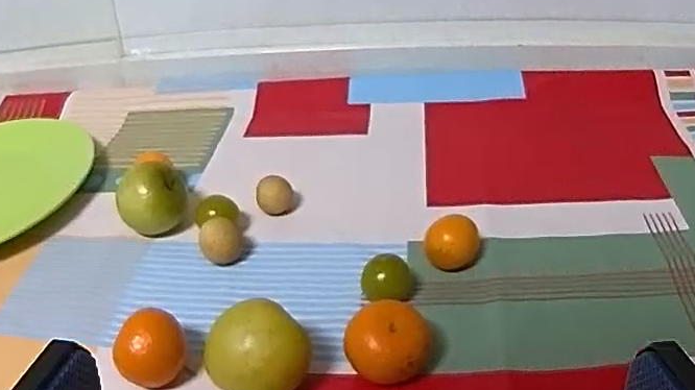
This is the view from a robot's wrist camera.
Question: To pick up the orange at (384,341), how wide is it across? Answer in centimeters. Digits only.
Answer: 4.0

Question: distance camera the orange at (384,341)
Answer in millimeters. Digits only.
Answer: 290

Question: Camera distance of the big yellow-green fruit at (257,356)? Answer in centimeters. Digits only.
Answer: 27.5

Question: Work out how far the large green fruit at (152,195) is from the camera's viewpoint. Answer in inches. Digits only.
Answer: 15.8

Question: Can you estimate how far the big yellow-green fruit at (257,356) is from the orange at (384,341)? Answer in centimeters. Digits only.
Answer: 5.9

